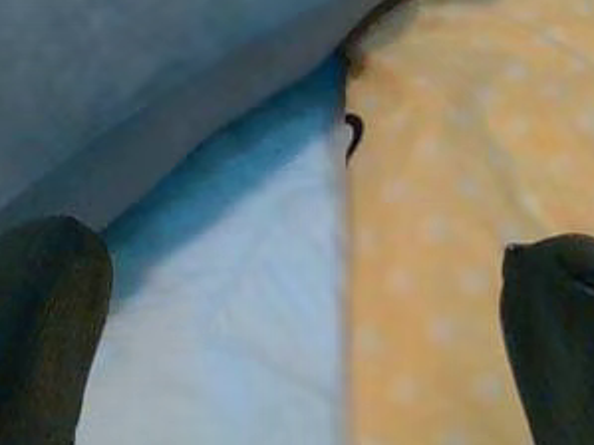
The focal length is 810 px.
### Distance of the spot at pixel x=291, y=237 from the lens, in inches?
Around 13.8 in.

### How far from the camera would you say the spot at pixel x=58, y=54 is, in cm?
Around 29.2 cm.

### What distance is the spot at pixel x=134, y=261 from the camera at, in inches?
Around 13.9 in.

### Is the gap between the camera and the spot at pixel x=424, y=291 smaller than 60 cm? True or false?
True.

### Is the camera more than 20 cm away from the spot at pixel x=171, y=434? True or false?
True.

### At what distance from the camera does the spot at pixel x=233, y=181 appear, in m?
Around 0.376 m.

